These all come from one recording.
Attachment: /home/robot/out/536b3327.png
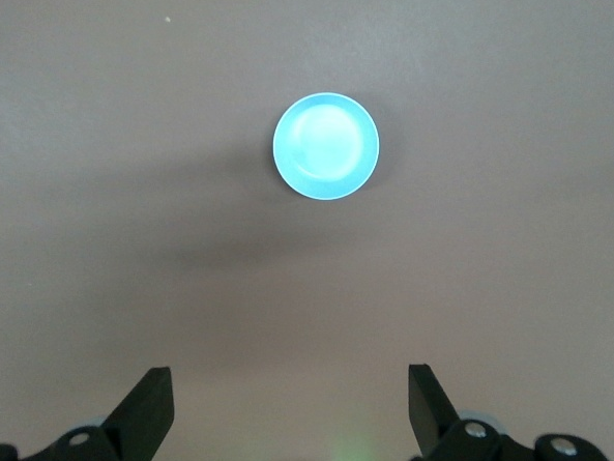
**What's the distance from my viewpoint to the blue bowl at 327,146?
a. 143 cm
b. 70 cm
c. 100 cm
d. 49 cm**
d.

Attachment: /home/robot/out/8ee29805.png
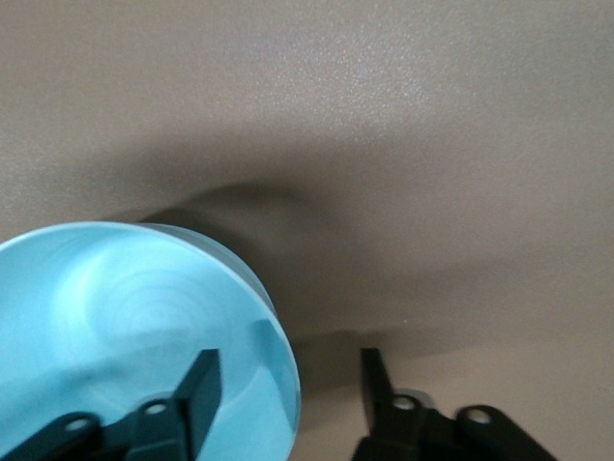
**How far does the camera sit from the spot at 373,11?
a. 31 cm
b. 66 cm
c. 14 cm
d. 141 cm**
c.

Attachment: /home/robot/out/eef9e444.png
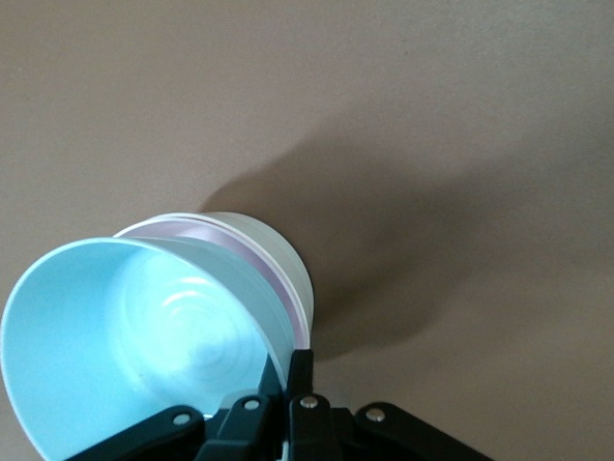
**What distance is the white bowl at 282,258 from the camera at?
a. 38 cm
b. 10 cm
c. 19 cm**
c.

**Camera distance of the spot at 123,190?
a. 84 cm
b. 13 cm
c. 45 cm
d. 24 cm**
d.

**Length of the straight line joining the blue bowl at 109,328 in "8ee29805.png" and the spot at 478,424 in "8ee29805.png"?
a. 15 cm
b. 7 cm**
a.

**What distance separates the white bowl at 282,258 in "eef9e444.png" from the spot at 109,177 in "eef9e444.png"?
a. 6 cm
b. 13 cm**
b.

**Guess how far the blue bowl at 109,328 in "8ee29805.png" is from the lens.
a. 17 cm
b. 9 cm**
a.

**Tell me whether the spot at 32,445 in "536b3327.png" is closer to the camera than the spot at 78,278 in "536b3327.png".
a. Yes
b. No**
b.

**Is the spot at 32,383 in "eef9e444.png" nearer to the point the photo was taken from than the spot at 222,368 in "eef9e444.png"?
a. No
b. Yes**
b.

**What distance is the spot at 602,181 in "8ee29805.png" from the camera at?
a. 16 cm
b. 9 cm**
a.

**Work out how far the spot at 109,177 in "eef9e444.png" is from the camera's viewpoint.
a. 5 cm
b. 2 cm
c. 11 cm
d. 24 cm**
d.

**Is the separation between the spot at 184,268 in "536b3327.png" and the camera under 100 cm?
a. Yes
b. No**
a.

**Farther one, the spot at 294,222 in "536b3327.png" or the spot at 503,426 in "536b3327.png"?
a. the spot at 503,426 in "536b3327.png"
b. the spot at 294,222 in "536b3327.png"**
a.

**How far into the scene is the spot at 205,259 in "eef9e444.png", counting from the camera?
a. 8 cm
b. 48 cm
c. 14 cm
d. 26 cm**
c.

